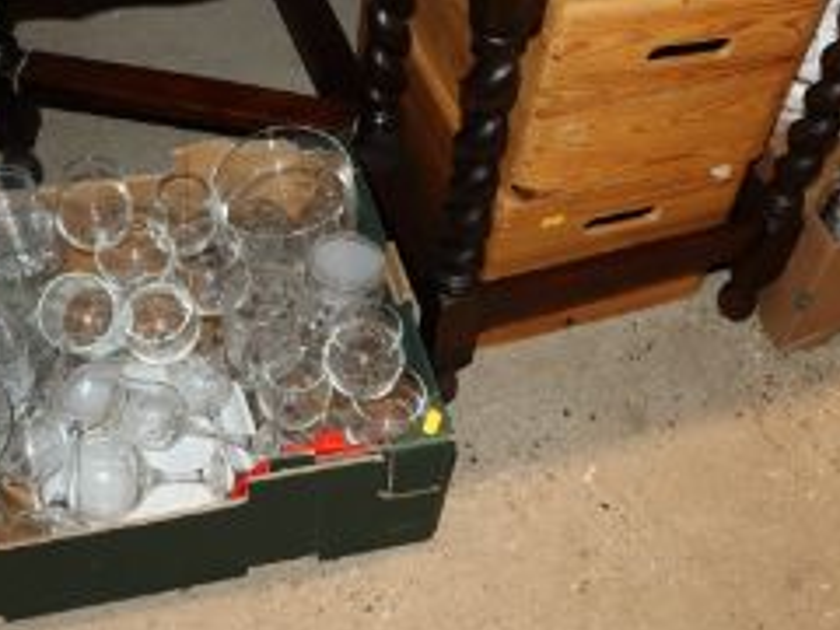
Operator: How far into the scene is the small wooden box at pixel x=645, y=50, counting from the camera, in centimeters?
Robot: 195
